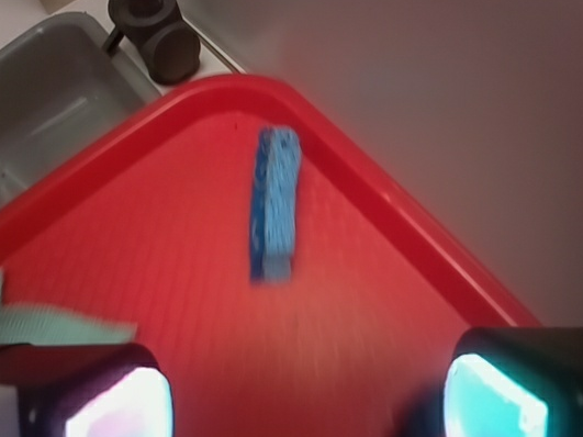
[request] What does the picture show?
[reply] A robot gripper's view of a red tray holding a blue block-like object and a pale green item, with a grey container beside the tray.
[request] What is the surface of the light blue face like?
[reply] Rough and bumpy
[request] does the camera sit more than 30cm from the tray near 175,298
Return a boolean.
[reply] False
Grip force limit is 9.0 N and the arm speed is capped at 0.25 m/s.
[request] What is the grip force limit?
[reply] 9.0 N
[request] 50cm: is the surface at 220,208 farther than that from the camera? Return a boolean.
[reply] False
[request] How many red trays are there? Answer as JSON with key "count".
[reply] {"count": 1}
